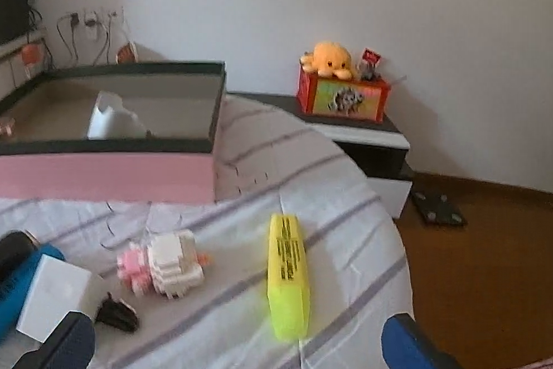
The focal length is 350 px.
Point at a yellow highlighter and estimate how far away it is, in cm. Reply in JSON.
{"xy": [287, 266], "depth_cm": 21.4}
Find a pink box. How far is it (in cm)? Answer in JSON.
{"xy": [48, 160], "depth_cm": 25.6}
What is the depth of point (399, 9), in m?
1.101
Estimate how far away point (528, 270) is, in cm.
117.8
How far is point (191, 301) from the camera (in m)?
0.205
